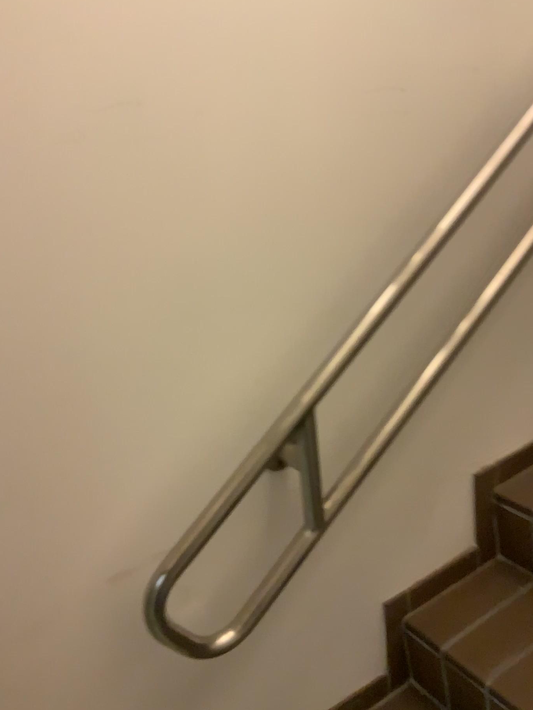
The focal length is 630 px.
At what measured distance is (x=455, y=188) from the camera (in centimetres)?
113

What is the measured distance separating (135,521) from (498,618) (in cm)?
78

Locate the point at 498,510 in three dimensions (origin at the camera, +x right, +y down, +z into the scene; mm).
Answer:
(494, 330, 1343)

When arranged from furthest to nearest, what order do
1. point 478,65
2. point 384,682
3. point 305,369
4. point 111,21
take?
point 384,682, point 478,65, point 305,369, point 111,21

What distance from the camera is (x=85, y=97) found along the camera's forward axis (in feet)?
2.46

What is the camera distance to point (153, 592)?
0.96m

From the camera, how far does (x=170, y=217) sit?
0.84 meters

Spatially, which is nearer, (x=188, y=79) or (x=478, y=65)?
(x=188, y=79)

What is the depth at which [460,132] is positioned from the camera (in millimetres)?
1107

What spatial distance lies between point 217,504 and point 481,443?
0.70 m

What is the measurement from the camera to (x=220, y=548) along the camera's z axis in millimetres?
1017

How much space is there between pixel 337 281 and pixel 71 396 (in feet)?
1.50

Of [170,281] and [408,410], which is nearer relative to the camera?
[170,281]

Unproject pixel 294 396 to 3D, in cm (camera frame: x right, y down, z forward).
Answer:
(4, 6, 95)

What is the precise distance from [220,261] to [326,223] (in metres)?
0.19

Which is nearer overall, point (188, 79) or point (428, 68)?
point (188, 79)

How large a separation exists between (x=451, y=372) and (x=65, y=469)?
75 centimetres

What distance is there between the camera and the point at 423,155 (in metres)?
1.07

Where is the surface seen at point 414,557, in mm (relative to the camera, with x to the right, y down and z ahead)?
(305, 418, 1306)

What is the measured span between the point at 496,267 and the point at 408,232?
0.28 meters

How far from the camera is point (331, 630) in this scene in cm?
121

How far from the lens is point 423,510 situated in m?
1.28

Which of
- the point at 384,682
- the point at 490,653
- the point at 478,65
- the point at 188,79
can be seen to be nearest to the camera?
the point at 188,79
